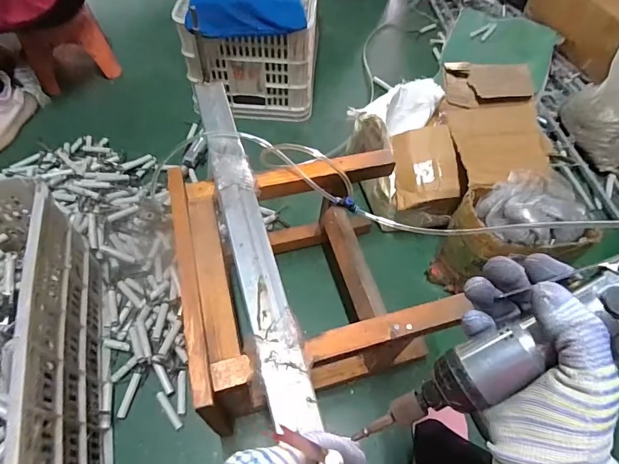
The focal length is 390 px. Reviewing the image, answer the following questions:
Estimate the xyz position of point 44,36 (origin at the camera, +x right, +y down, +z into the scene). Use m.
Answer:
(-0.807, -0.595, 1.202)

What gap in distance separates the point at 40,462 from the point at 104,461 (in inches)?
6.73

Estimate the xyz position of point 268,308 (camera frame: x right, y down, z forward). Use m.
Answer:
(-0.054, 0.103, 0.529)

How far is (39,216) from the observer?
0.636 metres

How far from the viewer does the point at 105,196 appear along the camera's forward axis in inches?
35.99

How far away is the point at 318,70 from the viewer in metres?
1.337

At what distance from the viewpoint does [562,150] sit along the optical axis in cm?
112.2

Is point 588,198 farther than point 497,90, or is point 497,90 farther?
point 588,198

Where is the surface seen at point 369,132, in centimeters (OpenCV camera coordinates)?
(15.1, -24.9, 98.7)

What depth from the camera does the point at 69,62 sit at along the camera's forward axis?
122.6cm

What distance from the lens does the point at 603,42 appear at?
119.8 cm

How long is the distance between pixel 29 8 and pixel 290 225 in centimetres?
87.9

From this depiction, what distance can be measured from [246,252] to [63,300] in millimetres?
341

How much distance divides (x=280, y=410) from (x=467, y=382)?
27.2cm

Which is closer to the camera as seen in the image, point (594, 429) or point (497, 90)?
point (594, 429)

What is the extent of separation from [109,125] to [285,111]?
0.542 m

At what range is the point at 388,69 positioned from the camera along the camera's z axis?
134.9cm

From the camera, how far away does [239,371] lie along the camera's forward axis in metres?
0.528

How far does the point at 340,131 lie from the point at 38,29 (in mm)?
966

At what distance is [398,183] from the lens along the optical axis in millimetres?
883

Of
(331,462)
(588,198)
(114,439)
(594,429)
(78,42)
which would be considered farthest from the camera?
(78,42)

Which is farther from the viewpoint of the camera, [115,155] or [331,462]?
[115,155]

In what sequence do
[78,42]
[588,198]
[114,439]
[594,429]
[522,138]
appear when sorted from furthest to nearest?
[78,42], [588,198], [522,138], [114,439], [594,429]
